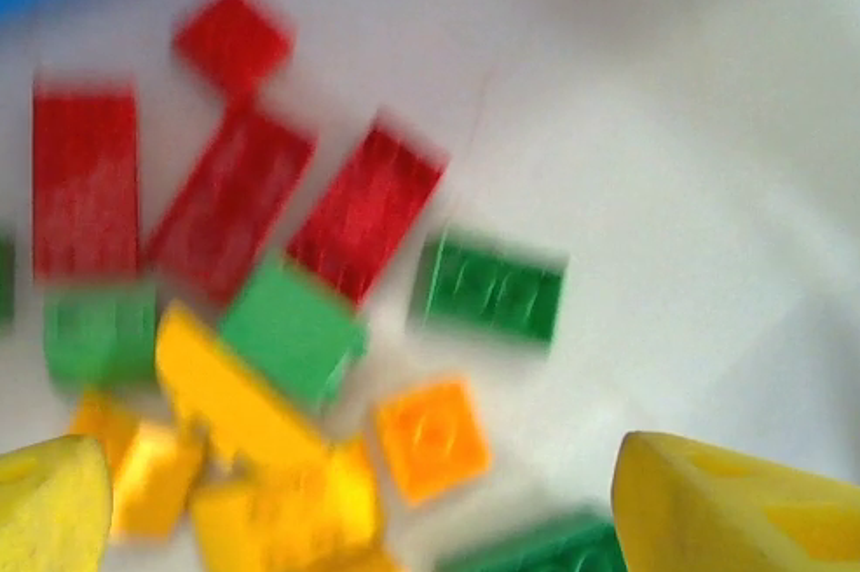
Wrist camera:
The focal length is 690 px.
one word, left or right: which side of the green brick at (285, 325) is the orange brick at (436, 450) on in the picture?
right
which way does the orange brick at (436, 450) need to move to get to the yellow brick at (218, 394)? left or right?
left
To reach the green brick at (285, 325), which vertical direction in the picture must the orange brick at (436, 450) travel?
up
